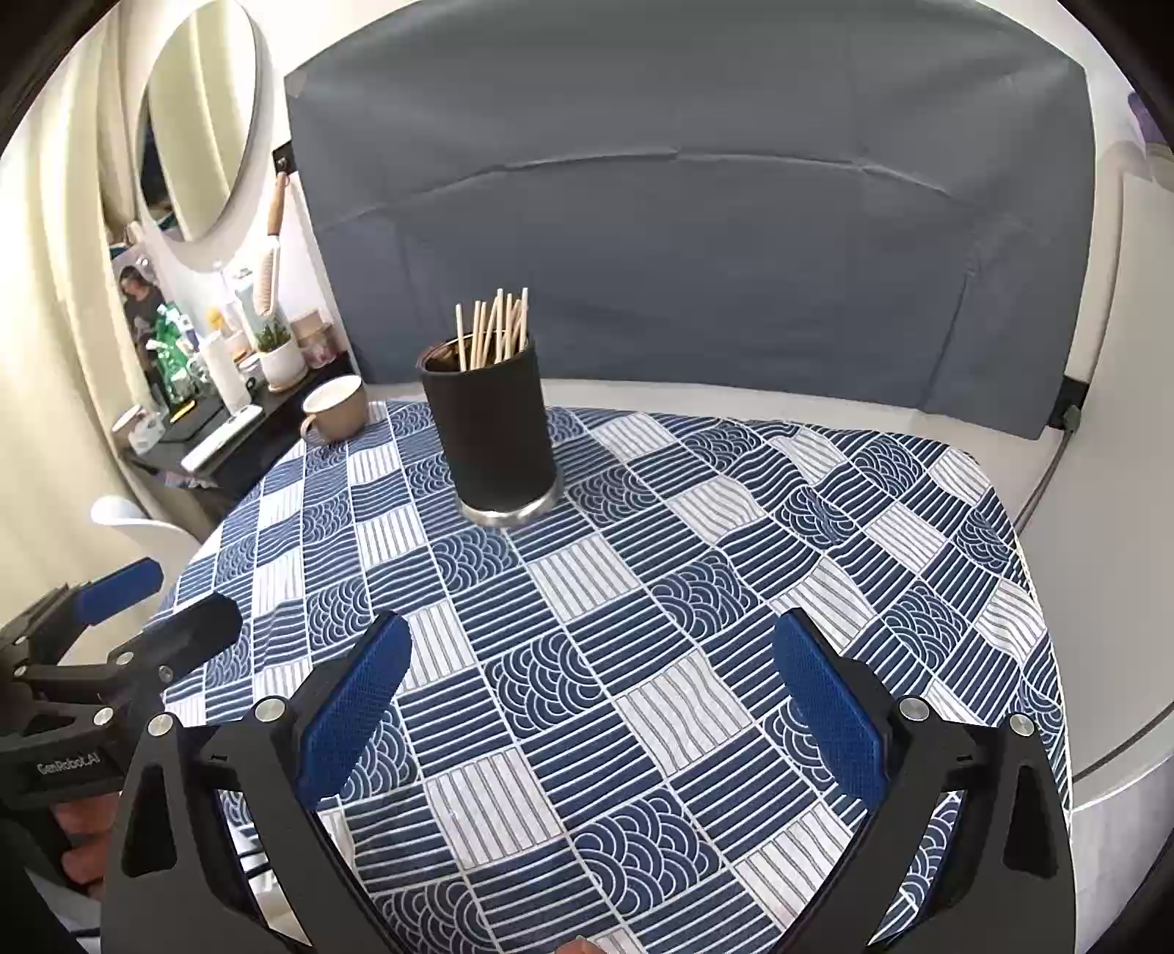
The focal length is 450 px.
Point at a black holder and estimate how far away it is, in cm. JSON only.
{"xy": [486, 412], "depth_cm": 37.0}
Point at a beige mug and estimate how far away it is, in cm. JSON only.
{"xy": [336, 405], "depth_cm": 56.2}
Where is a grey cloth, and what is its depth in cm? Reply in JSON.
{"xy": [808, 197], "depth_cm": 38.2}
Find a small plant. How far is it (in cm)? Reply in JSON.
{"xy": [275, 332], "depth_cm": 60.7}
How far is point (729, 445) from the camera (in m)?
0.497
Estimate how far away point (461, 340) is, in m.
0.412
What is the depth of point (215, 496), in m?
0.522
